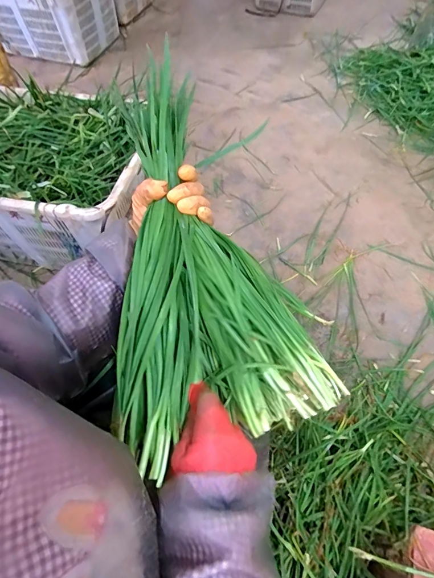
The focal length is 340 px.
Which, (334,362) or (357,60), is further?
(357,60)

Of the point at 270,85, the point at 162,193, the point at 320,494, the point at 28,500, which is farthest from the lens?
the point at 270,85

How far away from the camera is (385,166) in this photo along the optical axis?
1.395 m

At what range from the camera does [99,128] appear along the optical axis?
0.995 m

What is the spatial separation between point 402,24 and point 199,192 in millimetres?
2457

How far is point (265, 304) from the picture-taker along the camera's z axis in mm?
385

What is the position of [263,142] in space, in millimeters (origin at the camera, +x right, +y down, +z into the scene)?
(211, -658, 1519)

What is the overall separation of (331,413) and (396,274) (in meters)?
0.532

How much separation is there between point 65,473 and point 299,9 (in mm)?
2715

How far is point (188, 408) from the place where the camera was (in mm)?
378

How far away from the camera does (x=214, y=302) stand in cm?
39.1

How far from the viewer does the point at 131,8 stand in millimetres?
2046

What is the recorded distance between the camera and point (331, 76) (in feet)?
5.771

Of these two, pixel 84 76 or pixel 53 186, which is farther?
pixel 84 76

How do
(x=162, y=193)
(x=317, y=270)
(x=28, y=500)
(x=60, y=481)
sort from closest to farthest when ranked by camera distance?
(x=28, y=500) < (x=60, y=481) < (x=162, y=193) < (x=317, y=270)

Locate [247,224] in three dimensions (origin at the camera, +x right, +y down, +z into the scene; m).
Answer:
(0.112, -0.235, 1.240)

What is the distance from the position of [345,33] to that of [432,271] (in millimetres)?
1752

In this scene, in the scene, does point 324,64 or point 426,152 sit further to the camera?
point 324,64

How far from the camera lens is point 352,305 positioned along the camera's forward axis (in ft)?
3.485

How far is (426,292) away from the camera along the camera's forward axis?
107.9 centimetres

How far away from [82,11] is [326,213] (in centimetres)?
154.3

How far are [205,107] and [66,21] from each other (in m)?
0.764

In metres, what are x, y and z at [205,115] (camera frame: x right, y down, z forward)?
(-0.054, -0.803, 1.562)
